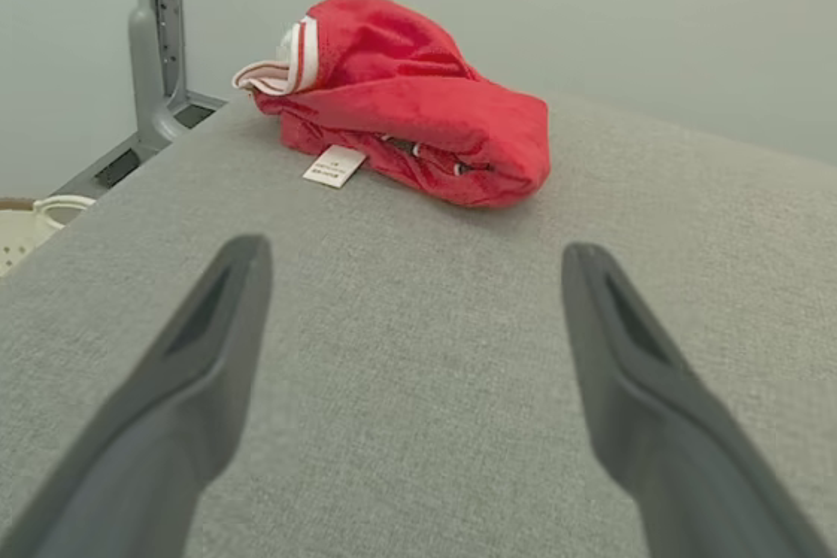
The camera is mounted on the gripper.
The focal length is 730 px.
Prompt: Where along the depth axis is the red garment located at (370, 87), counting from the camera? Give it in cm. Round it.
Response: 40 centimeters

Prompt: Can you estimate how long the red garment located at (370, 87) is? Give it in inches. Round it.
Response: 6 inches

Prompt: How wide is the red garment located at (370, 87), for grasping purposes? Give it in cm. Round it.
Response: 9 centimeters

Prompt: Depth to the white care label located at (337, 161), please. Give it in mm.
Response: 428 millimeters

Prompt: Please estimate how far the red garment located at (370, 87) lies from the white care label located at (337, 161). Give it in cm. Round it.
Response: 5 centimeters

